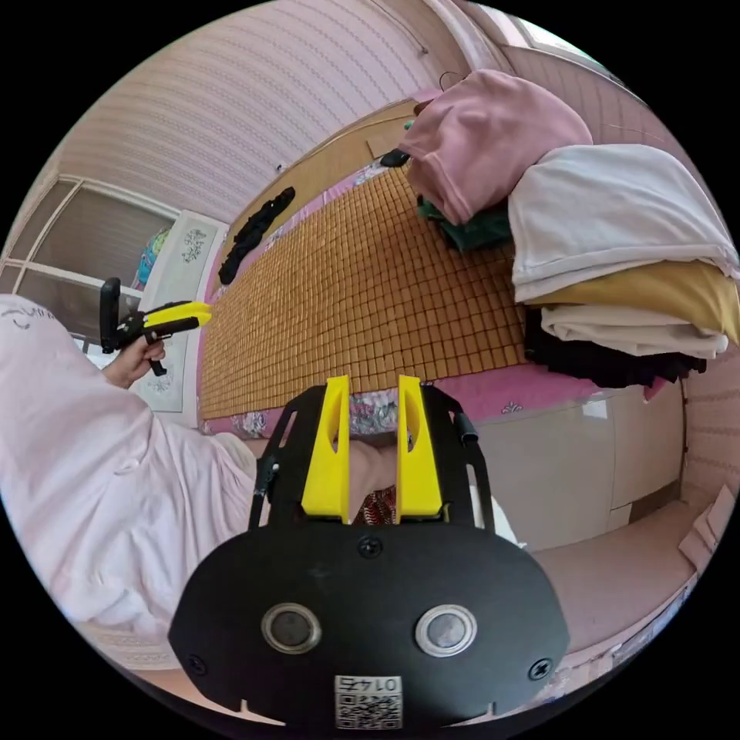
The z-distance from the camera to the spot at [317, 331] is 26.7 inches.
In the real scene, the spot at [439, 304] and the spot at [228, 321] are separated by 46.7 inches, point to point.
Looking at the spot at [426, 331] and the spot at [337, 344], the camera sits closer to the spot at [426, 331].
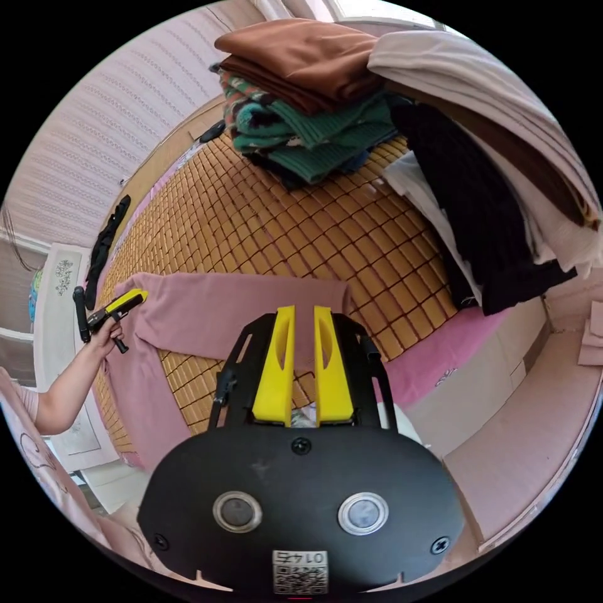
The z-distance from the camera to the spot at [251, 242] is 10.5 inches.
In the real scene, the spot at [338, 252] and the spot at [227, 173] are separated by 13.4 inches, point to point.
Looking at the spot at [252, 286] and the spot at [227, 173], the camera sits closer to the spot at [252, 286].
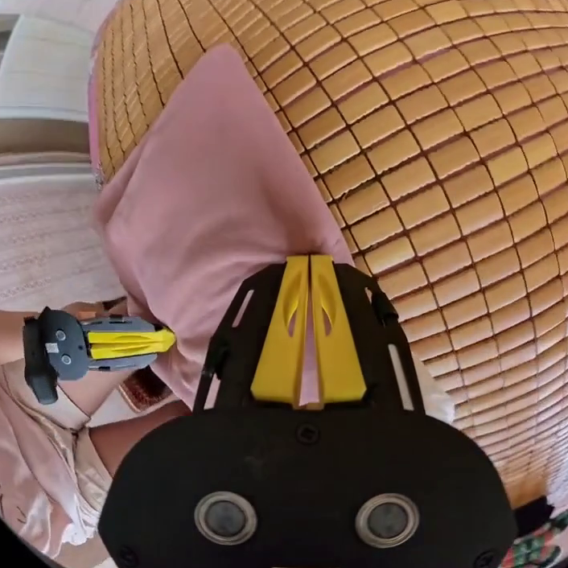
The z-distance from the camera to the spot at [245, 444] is 1.8 inches.
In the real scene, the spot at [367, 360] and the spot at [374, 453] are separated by 1.2 inches, point to point.
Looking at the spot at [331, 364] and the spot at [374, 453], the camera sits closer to the spot at [374, 453].
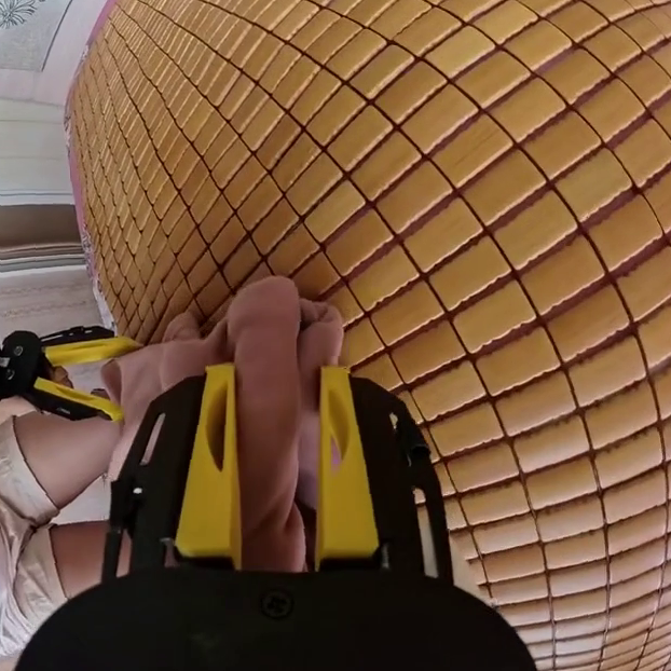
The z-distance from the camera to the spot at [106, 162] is 12.9 inches.
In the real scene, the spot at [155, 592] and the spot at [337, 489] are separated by 1.9 inches, point to point.
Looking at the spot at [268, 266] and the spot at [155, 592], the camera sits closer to the spot at [155, 592].
